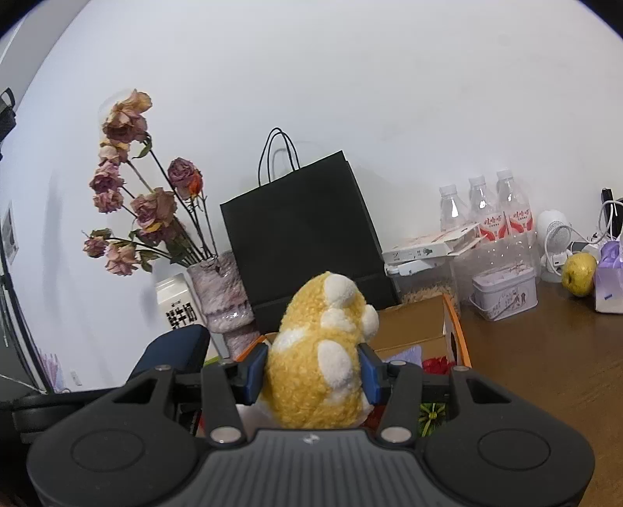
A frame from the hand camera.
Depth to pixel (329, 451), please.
0.052m
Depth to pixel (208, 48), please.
0.523m
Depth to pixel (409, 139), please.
0.486m
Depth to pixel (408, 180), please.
0.508m
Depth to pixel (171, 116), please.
0.596m
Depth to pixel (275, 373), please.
0.114m
